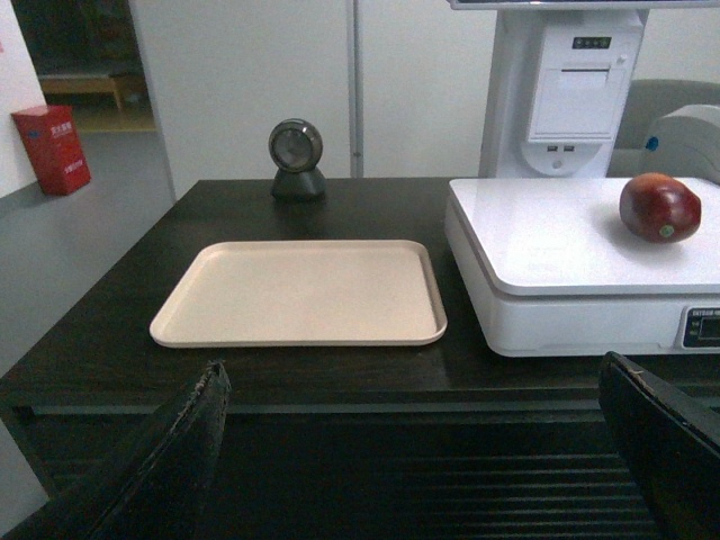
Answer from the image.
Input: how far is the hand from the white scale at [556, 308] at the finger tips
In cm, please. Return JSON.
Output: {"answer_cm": 32.2}
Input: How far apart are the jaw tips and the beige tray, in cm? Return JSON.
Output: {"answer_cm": 44.2}
